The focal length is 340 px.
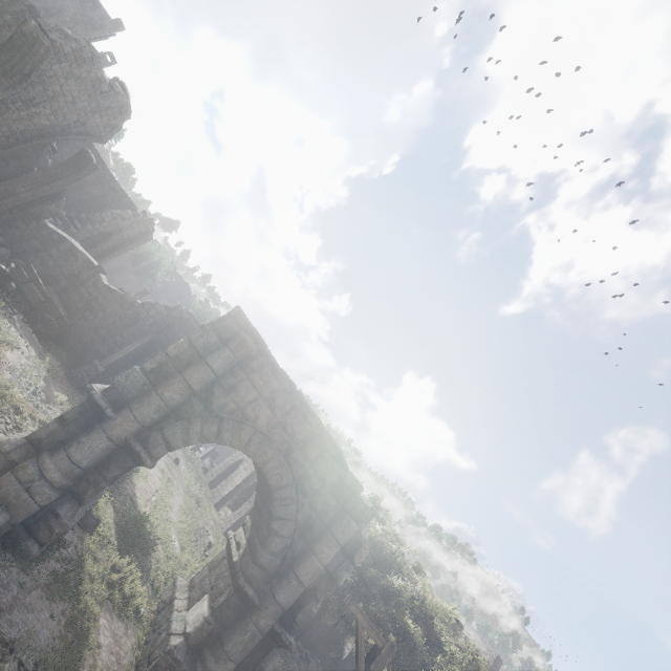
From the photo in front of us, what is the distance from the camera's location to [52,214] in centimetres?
1686

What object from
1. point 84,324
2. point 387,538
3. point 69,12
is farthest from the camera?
point 69,12

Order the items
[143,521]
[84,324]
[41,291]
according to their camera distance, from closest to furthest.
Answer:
[143,521]
[41,291]
[84,324]

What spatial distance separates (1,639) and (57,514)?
192 cm

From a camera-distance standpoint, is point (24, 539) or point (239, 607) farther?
point (239, 607)

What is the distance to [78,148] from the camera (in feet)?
82.5

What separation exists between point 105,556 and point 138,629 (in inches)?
75.1

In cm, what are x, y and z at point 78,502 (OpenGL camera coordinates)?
(-551, -358, -718)

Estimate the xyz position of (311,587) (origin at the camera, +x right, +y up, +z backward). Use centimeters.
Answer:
(-61, -651, -866)

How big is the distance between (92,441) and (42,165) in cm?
1709

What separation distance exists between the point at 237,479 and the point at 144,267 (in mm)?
34787

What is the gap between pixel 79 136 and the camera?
1384cm

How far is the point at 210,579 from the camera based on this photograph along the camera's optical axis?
9125 millimetres

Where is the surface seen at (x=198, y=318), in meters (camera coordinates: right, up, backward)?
(-19.04, 2.41, -46.69)

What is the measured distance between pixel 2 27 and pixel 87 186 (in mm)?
10154

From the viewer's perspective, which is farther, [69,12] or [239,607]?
[69,12]

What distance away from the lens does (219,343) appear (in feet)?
28.6

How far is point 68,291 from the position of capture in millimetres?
16328

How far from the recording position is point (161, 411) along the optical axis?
7.82 meters

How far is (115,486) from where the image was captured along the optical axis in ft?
36.7

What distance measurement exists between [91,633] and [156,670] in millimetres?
1549

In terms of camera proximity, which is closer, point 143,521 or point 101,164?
point 143,521

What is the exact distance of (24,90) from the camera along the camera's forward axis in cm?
1109
